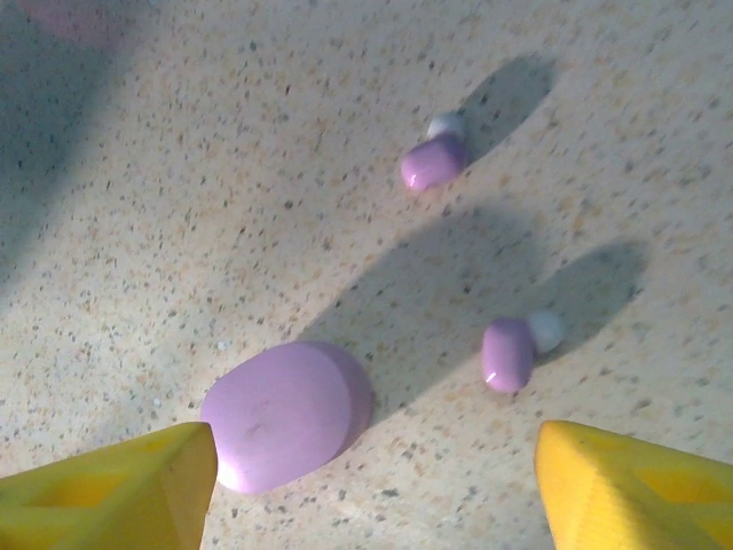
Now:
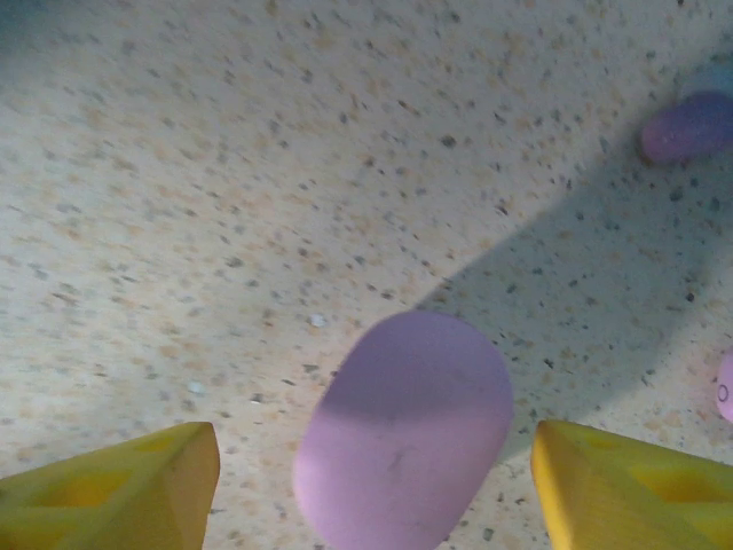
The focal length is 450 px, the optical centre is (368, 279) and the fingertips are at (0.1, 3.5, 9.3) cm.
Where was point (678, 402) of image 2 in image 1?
[468, 377]
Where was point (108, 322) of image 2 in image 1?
[108, 364]
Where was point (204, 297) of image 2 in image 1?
[157, 339]
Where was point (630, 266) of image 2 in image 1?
[419, 272]
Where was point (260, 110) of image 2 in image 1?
[179, 209]
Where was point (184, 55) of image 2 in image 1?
[138, 183]
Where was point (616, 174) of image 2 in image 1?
[402, 204]
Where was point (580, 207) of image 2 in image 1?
[378, 235]
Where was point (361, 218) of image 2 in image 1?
[240, 270]
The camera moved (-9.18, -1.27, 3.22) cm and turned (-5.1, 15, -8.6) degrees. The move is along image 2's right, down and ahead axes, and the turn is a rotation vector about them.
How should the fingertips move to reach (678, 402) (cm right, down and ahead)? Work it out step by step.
Same point in image 1: (468, 377)
Lens distortion: small
Without the rotation = (468, 377) rotated by (5.1, -15, 8.6) degrees = (336, 339)
Parallax in x = 336 - 678 = -342 px
Pixels from centre = 336 - 368 = -32 px
Depth = (focal length * move right - pixels from centre * move ahead) / parallax = (450 * (-9.18) - (-32) * 3.22) / (-342) = (-4131 - (-103.04)) / (-342) = -4027.96 / (-342) = 11.8 cm
Right of the camera: about 8.3 cm
Down from the camera: about 3.3 cm
From the fingertips = (right, down, depth) - fingertips = (8.3, 3.3, 11.8) - (0.1, 3.5, 9.3) = (8.2, -0.2, 2.5) cm
Would closing now pinch that exact spot? no
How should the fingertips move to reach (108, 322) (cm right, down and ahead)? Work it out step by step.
Same point in image 1: (108, 364)
Lens distortion: small
Without the rotation = (108, 364) rotated by (5.1, -15, 8.6) degrees = (-88, 279)
Parallax in x = -88 - 108 = -196 px
Pixels from centre = -88 - 368 = -456 px
Depth = (focal length * move right - pixels from centre * move ahead) / parallax = (450 * (-9.18) - (-456) * 3.22) / (-196) = (-4131 - (-1468.32)) / (-196) = -2662.68 / (-196) = 13.6 cm
Right of the camera = (x - centre x) * depth / focal length = (108 - 368) * 13.6 / 450 = -7.9 cm
Down from the camera = (y - centre y) * depth / focal length = (322 - 279) * 13.6 / 450 = 1.3 cm
From the fingertips = (right, down, depth) - fingertips = (-7.9, 1.3, 13.6) - (0.1, 3.5, 9.3) = (-8.0, -2.2, 4.3) cm
Would closing now pinch that exact spot? no
